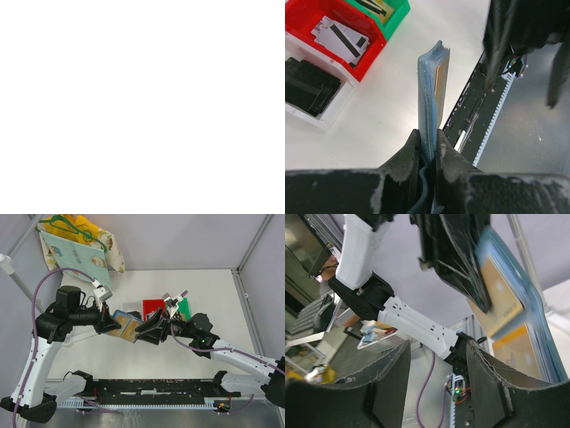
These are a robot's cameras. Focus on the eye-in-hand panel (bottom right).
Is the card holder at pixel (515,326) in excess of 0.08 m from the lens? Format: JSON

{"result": true}

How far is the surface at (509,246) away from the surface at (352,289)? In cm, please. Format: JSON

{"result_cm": 49.8}

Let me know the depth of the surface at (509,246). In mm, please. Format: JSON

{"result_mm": 611}

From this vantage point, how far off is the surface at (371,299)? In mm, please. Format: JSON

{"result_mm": 448}

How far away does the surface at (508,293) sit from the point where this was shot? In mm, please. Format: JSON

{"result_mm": 157}

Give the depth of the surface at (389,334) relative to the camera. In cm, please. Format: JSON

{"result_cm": 91.8}

